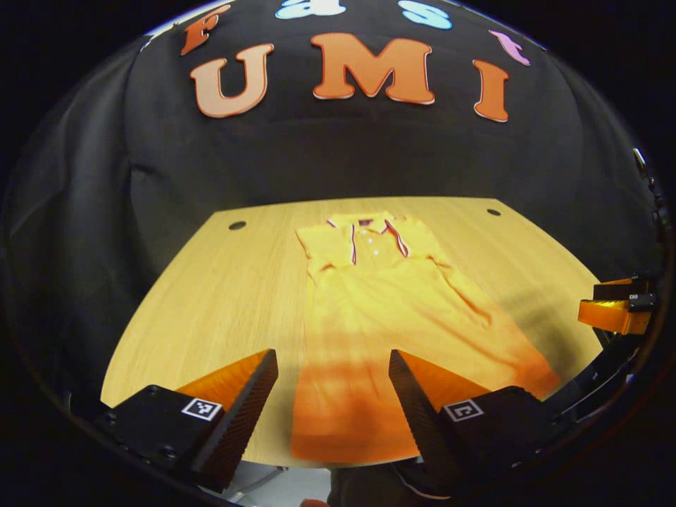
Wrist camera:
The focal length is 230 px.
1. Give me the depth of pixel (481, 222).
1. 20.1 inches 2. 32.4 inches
1
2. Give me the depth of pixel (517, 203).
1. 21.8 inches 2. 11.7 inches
1
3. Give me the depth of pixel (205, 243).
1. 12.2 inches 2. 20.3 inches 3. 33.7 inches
2
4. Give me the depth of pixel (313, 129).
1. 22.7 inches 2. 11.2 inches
1
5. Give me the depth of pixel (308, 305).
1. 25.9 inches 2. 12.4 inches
2
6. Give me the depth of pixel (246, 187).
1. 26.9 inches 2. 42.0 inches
1
